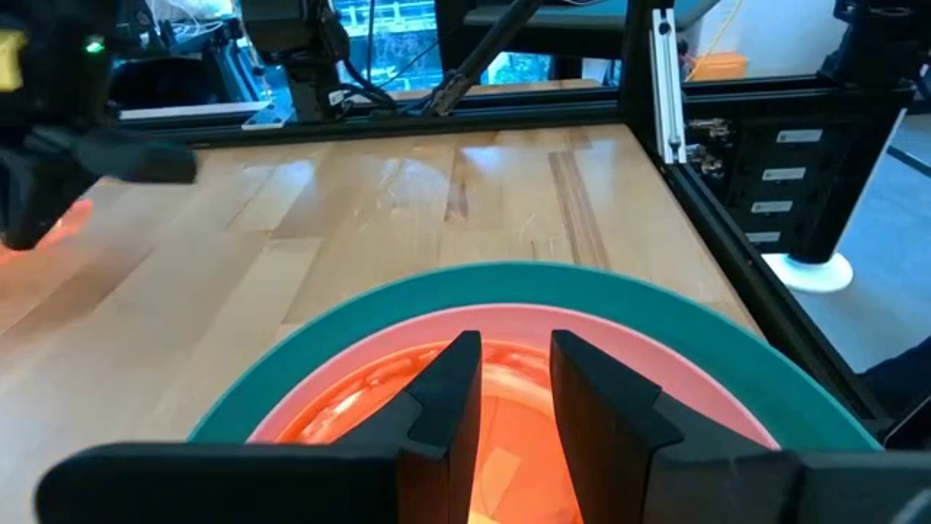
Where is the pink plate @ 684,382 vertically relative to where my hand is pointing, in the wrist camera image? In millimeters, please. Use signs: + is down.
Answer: 54
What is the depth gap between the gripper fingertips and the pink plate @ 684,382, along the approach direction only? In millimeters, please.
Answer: 67
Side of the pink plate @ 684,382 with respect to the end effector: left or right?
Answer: right
